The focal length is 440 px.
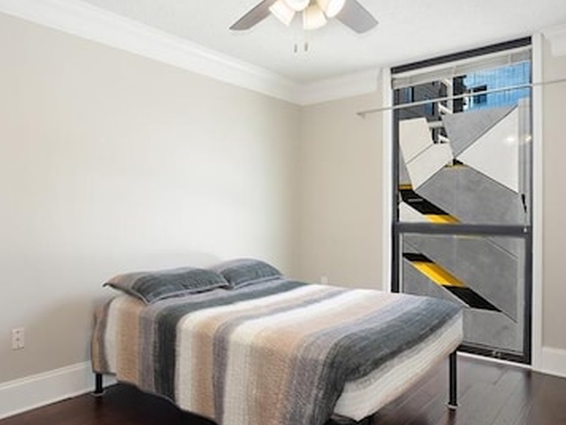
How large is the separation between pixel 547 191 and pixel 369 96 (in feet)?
5.75

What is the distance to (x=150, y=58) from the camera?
3292 mm

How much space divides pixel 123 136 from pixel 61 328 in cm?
135

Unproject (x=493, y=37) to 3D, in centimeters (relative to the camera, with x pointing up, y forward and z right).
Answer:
(136, 338, 162)

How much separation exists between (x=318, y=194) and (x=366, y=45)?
5.28 feet

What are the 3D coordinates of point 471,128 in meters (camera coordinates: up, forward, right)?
(0.72, 3.75, 1.60)

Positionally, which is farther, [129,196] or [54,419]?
[129,196]

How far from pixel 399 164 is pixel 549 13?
1.64m

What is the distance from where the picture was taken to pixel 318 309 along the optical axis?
2500 mm

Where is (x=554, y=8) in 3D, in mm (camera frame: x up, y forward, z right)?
(1352, 2897, 1792)

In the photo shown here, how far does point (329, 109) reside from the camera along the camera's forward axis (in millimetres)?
4517

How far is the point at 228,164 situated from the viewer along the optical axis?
13.0 ft

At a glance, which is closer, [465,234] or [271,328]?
[271,328]

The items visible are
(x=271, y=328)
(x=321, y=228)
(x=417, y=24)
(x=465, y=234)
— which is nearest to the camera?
(x=271, y=328)

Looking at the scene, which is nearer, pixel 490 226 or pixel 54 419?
pixel 54 419

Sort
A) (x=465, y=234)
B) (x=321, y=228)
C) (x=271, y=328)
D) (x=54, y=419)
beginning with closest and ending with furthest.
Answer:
(x=271, y=328), (x=54, y=419), (x=465, y=234), (x=321, y=228)

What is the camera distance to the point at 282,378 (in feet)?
6.05

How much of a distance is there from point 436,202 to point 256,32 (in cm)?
211

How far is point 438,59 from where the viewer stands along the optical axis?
385 centimetres

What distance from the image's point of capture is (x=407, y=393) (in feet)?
9.58

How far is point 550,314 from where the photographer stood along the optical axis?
3.32 metres

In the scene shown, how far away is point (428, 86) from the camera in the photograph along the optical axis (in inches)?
156

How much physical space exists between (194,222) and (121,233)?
26.6 inches
